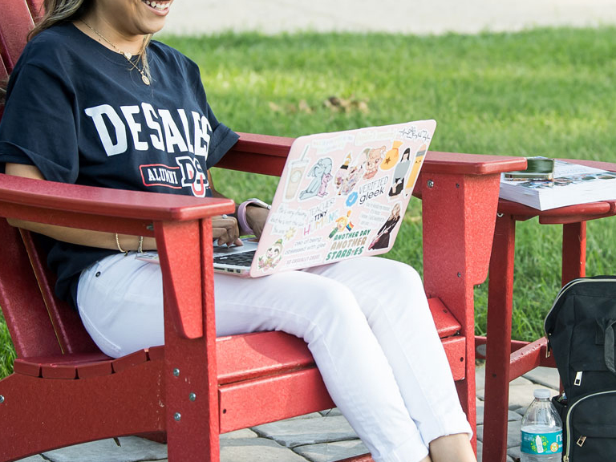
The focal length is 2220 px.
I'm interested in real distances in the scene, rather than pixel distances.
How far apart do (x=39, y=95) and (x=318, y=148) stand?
79cm

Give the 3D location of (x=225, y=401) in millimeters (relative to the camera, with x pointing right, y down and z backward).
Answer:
(-151, 313, -4072)

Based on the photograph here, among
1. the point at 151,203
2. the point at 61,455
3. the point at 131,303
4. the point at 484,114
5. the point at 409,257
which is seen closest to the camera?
the point at 151,203

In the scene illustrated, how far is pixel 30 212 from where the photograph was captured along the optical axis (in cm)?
429

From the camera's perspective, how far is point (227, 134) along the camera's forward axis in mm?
5622

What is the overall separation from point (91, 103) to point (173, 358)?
94 centimetres

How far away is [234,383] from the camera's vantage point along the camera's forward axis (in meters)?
4.14

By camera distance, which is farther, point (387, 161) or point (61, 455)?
point (61, 455)

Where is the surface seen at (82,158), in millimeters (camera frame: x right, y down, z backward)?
(-489, -157, -4800)

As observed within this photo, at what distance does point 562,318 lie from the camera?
4.96 metres

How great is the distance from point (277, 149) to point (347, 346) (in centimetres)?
130

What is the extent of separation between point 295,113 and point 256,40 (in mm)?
4434

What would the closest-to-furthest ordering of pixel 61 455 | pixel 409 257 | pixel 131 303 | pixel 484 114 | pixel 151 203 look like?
pixel 151 203 < pixel 131 303 < pixel 61 455 < pixel 409 257 < pixel 484 114

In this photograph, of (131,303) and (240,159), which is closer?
(131,303)

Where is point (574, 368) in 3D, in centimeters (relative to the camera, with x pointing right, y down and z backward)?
(59, 30, -490)

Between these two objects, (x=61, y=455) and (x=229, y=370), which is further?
(x=61, y=455)

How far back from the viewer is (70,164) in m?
4.65

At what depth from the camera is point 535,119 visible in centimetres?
1183

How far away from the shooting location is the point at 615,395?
482cm

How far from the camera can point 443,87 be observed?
13246 millimetres

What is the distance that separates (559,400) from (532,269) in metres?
2.95

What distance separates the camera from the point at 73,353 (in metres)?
5.01

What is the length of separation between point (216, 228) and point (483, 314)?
8.53 ft
